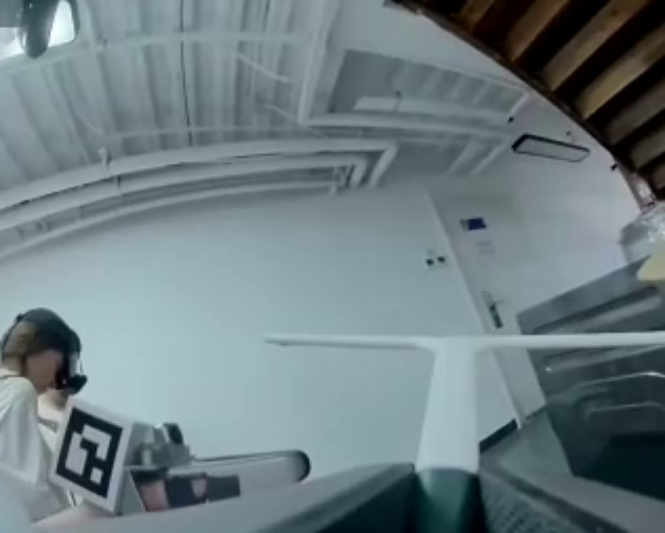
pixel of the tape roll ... Tape roll not found
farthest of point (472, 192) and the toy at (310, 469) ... Toy not found
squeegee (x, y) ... (442, 390)
